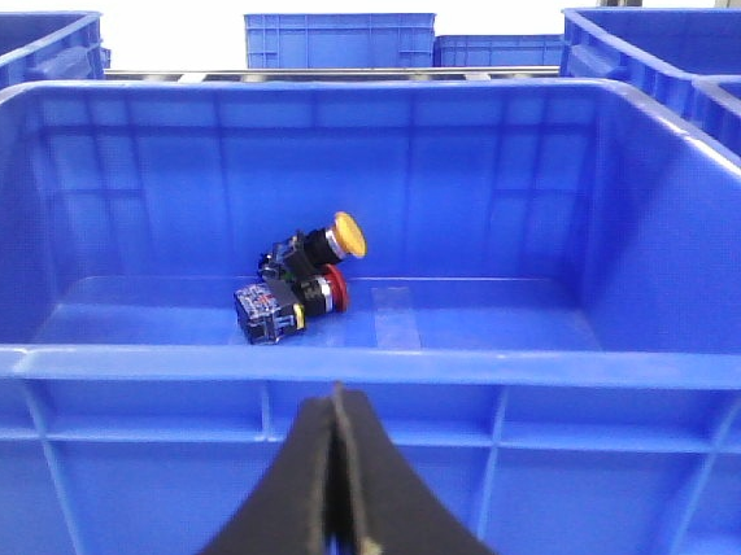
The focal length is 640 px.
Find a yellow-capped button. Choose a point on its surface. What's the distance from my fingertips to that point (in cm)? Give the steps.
Where the fingertips would meet: at (338, 443), depth ≈ 11.7 cm
Yellow-capped button: at (345, 237), depth ≈ 46.8 cm
Ahead = object depth − fingertip depth = 46.8 − 11.7 = 35.1 cm
Right of the fingertips ≈ 1.4 cm
Down from the fingertips ≈ -5.4 cm
Total distance = √(ahead² + right² + down²) = √(35.1² + 1.4² + (-5.4)²) = 35.5 cm
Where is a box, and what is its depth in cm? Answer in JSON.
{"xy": [327, 363], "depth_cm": 18.2}
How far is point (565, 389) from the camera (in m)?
0.18
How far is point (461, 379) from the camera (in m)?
0.18
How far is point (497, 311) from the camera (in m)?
0.48
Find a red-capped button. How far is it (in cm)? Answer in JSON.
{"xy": [330, 292], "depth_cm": 46.7}
